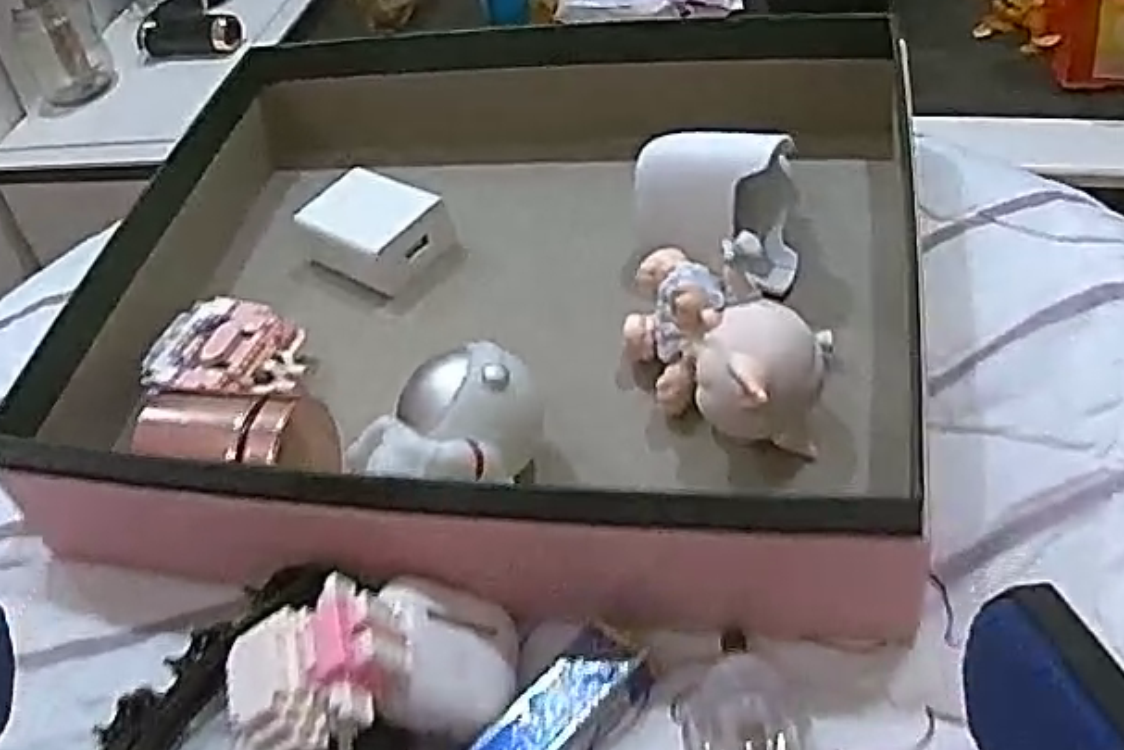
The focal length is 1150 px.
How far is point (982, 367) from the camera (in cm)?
34.7
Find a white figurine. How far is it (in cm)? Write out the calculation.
Location: (754, 360)
Opposite edges: (748, 440), (769, 301)
Size in pixels = sqrt((769 - 748)**2 + (440 - 301)**2) = 141 px
Actual size ~ 4.1 cm
Distance from the camera = focal length * actual size / size in pixels = 1150 * 4.1 / 141 = 33.4 cm
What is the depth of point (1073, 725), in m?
0.084
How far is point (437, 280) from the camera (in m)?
0.439
